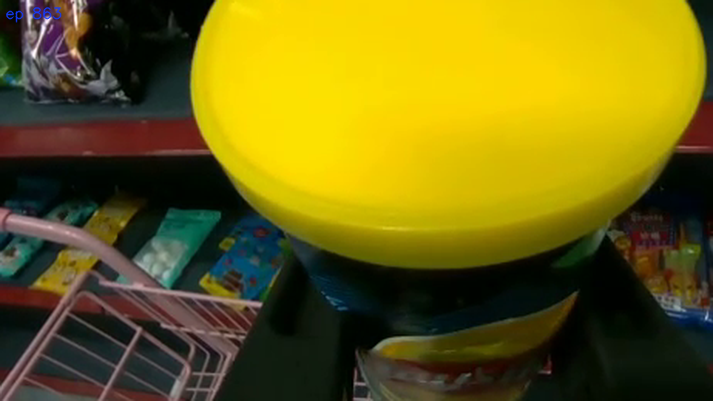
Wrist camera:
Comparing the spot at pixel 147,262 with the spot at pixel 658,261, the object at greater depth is the spot at pixel 147,262.
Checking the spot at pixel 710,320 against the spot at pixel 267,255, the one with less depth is the spot at pixel 710,320.
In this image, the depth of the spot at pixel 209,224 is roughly 1001 millimeters.
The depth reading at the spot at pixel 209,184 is 1090 millimeters.
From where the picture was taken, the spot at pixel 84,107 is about 661 millimeters away.
